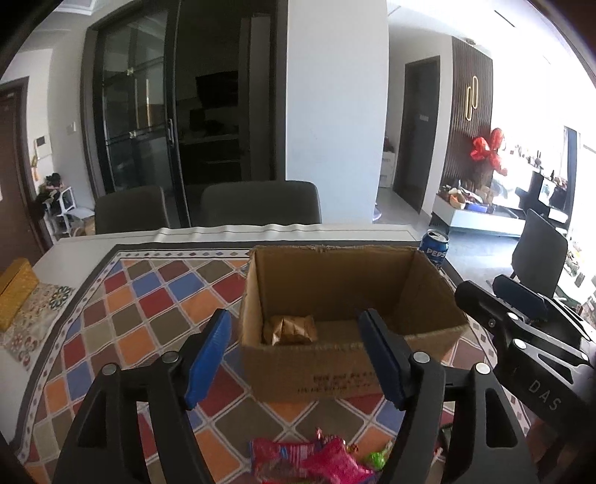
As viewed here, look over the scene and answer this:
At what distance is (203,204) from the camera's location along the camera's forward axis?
2.153ft

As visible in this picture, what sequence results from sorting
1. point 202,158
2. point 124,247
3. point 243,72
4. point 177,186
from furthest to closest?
point 202,158 > point 177,186 > point 243,72 > point 124,247

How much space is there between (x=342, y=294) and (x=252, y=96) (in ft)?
4.641

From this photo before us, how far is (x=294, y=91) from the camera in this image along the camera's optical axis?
103.2 centimetres

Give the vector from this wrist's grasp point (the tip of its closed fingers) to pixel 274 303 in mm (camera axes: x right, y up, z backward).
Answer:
(-31, -40, -206)

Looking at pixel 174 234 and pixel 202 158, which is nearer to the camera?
pixel 174 234

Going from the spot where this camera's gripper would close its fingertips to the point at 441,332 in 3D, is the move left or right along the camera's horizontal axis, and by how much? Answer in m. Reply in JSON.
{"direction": "right", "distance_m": 0.134}

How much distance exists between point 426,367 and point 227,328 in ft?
0.317

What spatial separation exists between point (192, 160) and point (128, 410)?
355.6 centimetres

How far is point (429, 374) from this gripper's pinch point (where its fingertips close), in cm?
8.3

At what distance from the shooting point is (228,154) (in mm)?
2967

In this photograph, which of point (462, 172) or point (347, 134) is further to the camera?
point (462, 172)

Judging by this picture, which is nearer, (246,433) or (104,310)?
(246,433)

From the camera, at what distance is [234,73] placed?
238.7 centimetres

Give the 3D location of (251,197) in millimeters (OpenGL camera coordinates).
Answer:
(-131, 168, -670)

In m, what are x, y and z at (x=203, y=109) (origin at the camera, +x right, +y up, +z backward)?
(-1.360, 2.129, -2.705)

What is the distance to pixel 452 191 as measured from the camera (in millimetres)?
1878

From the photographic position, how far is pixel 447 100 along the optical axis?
1.620 meters

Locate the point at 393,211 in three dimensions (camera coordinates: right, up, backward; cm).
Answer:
(122.6, 51.5, -262.9)

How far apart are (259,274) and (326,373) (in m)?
0.159

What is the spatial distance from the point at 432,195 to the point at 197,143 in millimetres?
3215

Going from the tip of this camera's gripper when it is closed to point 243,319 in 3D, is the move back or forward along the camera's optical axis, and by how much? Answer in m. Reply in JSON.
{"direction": "forward", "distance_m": 0.059}

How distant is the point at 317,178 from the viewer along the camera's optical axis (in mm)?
1337

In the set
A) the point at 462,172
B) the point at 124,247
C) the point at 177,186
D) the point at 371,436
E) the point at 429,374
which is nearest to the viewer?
the point at 429,374

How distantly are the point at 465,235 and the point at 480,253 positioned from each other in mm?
373

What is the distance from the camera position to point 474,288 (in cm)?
11.7

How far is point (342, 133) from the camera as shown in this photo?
1185mm
